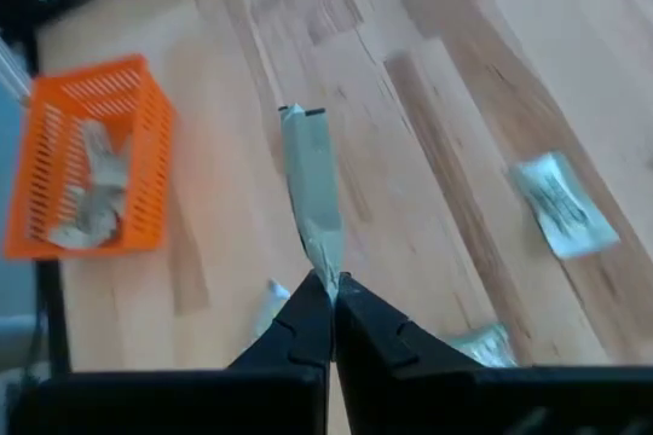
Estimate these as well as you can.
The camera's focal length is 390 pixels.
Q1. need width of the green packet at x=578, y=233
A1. Looks like 3.2 cm.

